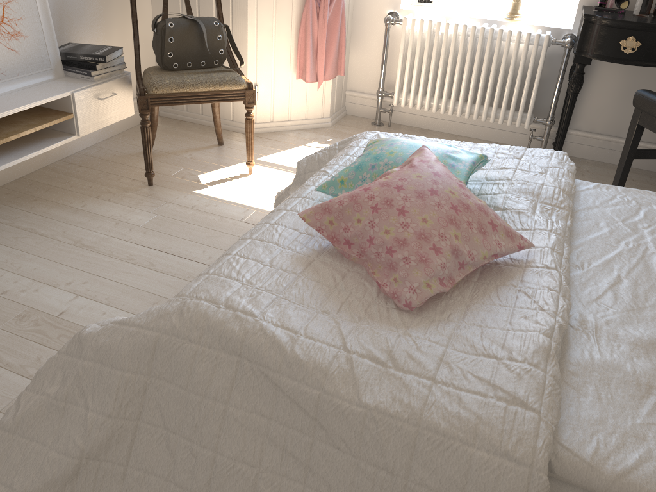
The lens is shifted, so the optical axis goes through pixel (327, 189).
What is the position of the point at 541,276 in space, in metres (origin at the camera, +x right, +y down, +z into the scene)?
(0.43, 0.18, 1.15)

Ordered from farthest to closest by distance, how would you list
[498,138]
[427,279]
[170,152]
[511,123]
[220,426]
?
[498,138] → [511,123] → [170,152] → [427,279] → [220,426]

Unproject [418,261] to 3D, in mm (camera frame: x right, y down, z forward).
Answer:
(171, 137, 1069)

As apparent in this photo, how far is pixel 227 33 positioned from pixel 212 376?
6.61ft

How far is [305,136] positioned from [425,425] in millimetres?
2541

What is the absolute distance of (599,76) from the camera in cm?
306

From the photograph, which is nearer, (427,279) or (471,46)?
(427,279)

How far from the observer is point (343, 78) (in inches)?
139

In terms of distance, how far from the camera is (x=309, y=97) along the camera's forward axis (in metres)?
3.33

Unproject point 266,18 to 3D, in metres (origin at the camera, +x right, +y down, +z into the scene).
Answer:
(-0.33, -0.91, 3.02)

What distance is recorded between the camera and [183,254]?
6.87 feet

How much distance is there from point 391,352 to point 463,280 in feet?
0.96

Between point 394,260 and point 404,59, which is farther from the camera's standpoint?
point 404,59

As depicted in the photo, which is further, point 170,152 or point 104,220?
point 170,152

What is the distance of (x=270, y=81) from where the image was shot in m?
3.18

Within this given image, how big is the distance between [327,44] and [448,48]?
0.69m

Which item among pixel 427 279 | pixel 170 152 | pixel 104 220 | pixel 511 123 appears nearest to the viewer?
pixel 427 279

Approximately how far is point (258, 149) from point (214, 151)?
9.3 inches

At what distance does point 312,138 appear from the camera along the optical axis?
3257 millimetres

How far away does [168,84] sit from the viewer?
8.00ft

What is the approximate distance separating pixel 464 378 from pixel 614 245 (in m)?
0.72

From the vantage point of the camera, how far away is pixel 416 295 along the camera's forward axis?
1.05 m

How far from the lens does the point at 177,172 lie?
8.95 ft
